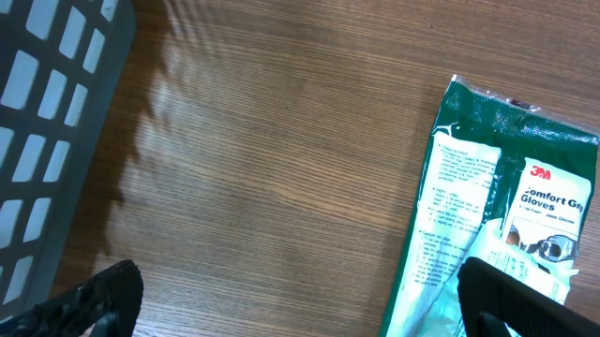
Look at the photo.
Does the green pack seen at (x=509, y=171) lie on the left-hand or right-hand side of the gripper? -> Right.
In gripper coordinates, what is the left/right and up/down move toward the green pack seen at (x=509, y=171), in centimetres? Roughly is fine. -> Right by 16 centimeters; down by 3 centimeters.
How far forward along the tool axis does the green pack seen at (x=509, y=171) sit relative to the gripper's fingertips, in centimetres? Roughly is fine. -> 13 centimeters.
